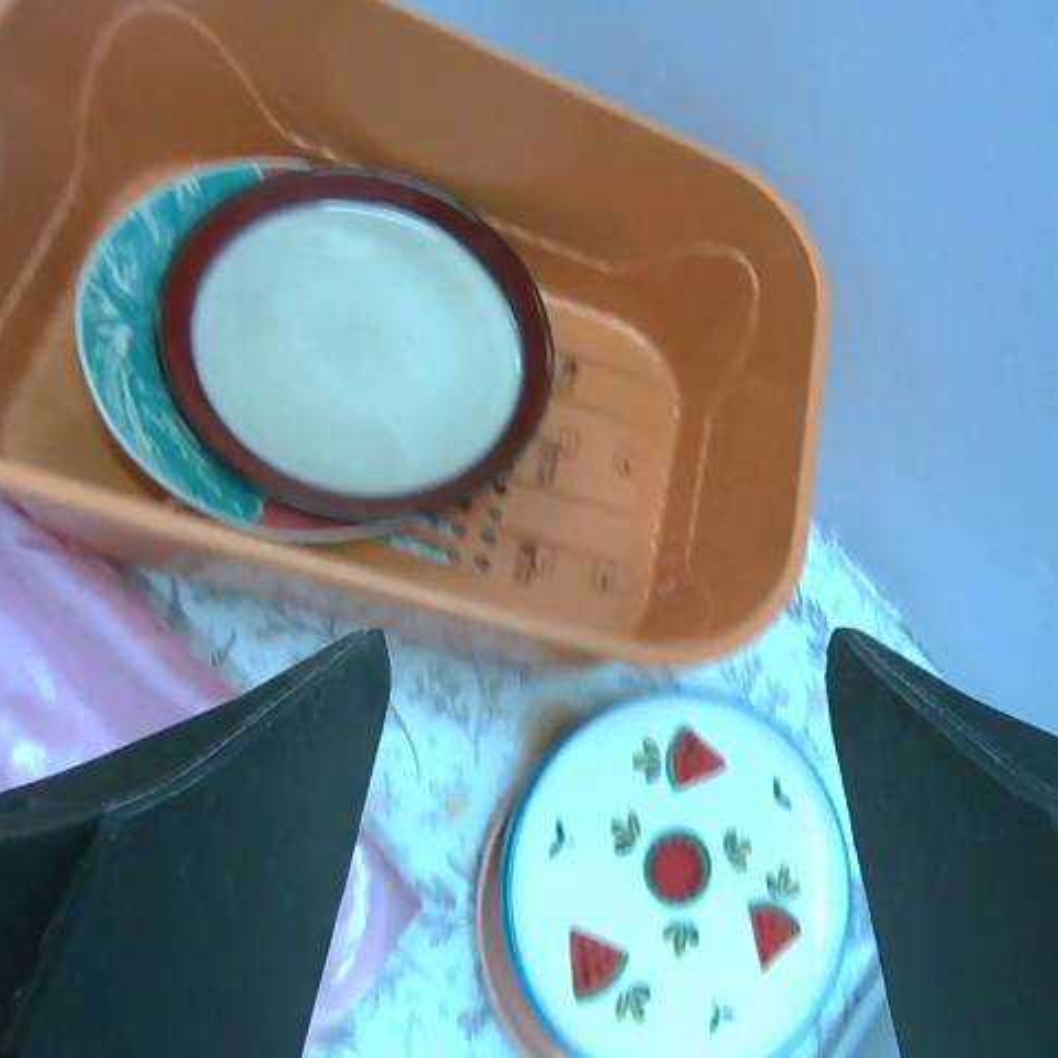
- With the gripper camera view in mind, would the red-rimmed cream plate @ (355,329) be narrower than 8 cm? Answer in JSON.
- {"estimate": false}
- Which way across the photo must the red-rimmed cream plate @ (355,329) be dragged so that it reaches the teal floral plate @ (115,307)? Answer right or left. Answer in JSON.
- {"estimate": "left"}
